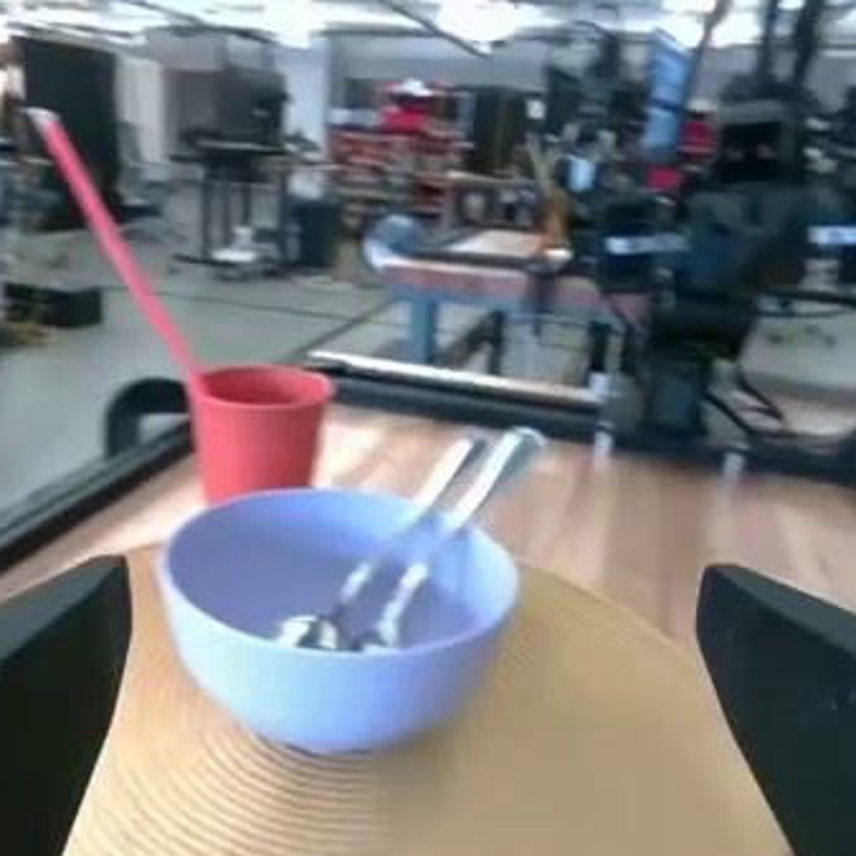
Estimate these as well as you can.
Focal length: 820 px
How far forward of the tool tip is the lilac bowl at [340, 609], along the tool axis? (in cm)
25.6
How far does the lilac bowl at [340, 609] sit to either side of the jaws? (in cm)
left by 2.0
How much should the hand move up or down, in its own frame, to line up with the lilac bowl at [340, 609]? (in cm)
down by 14.7
